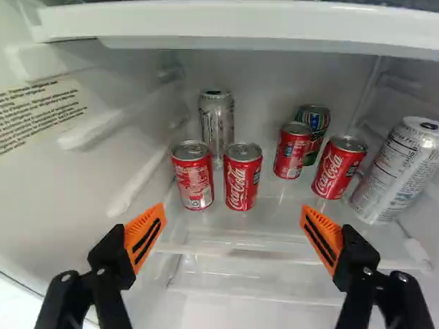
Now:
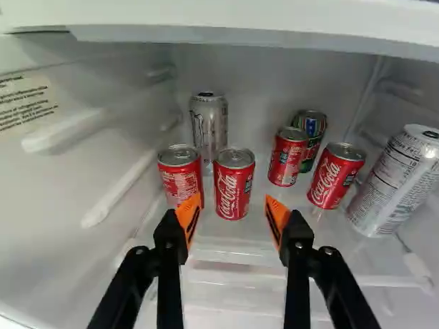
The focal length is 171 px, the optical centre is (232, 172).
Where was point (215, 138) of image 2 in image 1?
[223, 134]
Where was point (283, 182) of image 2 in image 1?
[288, 175]
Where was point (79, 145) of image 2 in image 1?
[104, 142]
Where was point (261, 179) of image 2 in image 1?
[267, 172]
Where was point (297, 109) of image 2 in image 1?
[300, 104]
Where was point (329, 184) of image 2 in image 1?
[333, 175]
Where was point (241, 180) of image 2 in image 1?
[249, 173]
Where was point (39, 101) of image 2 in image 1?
[71, 103]
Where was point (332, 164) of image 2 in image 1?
[335, 156]
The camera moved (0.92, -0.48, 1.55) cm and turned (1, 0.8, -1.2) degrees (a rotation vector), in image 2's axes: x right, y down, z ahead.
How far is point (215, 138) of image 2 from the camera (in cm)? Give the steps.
Match in image 1: (223, 134)
Lens distortion: small
Without the rotation = (223, 134) rotated by (-1, -0.8, 1.2) degrees = (221, 137)
Parallax in x = 221 - 215 = 6 px, too small to triangulate
Estimated depth ≈ 29.5 cm
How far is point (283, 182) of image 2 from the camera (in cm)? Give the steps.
Match in image 1: (288, 175)
Lens distortion: small
Without the rotation = (288, 175) rotated by (-1, -0.8, 1.2) degrees = (285, 179)
Parallax in y = 179 - 182 = -3 px, too small to triangulate
Estimated depth ≈ 32.8 cm
